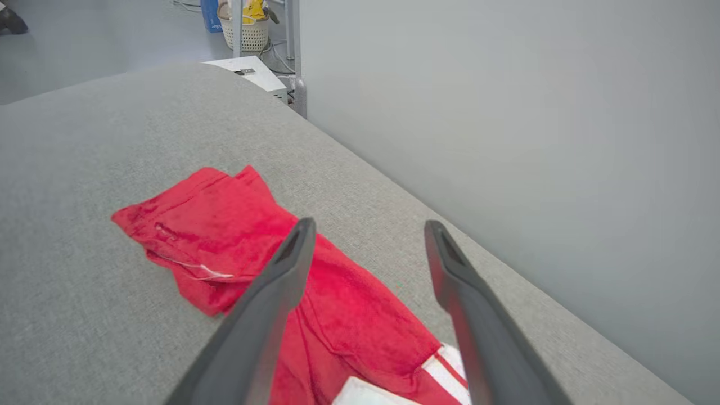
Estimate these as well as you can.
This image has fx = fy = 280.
Prompt: Estimate the distance between the camera and the spot at pixel (298, 145). Measure in centimetres. Roughly is fine.
Response: 37 cm

Prompt: Check which of the spot at pixel (359, 111) and the spot at pixel (77, 373) is farther from the camera.
Response: The spot at pixel (359, 111)

Prompt: Could you tell me how far apart the spot at pixel (359, 111) and the spot at pixel (568, 283) really are (centimetres)? Roughly is fine.
Response: 51 cm

Prompt: What depth does the camera see the spot at pixel (649, 94) at (centimetres)? Roughly is fine.
Response: 27 cm

Prompt: distance camera the spot at pixel (431, 370)
Measure in centimetres. Roughly is fine.
Response: 18 cm

Prompt: The spot at pixel (393, 210) — depth (centimetres)? Roughly is fine.
Response: 32 cm

Prompt: How far is the spot at pixel (568, 283) from where the picture was taken (centimetres)? Roughly is fine.
Response: 44 cm

